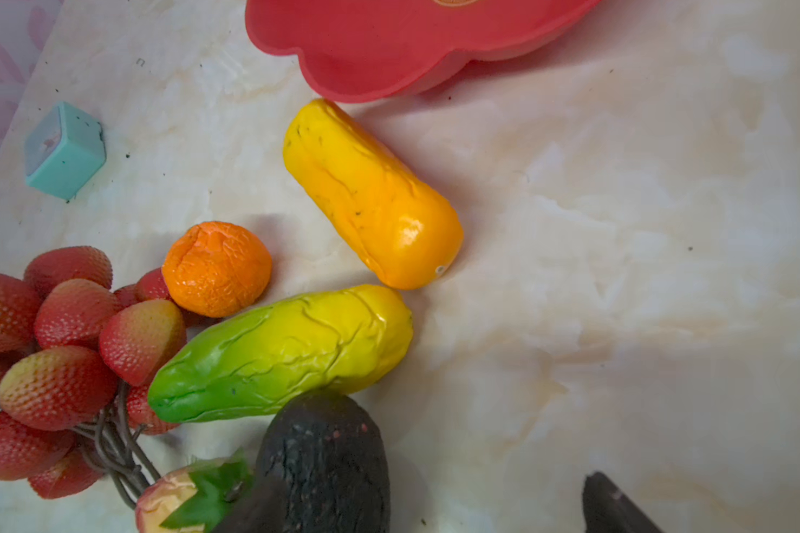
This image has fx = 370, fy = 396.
Q: How far to the left or right of where the gripper is pointing is the red flower-shaped fruit bowl @ (381,26)?
[A] 0.03 m to the left [B] 0.03 m to the right
A: [A]
Q: How far to the left or right of where the gripper is pointing is the dark avocado @ (323,450)?
[A] 0.03 m to the left [B] 0.03 m to the right
A: [A]
Q: How far to the left or right of where the gripper is pointing is the red-yellow strawberry-like fruit @ (56,389)?
[A] 0.16 m to the right [B] 0.16 m to the left
A: [B]
Q: need the TCP aimed at the red flower-shaped fruit bowl @ (381,26), camera frame up or down?
[A] down [B] up
A: [B]
Q: How far is the red flower-shaped fruit bowl @ (381,26) in front of your fingers, counting only the direction they point?
[A] 0.13 m [B] 0.21 m
A: [B]
Q: If the end effector travels 0.06 m straight along where it's pointed, does it stop short of the dark avocado @ (323,450)?
[A] Yes [B] No
A: [B]
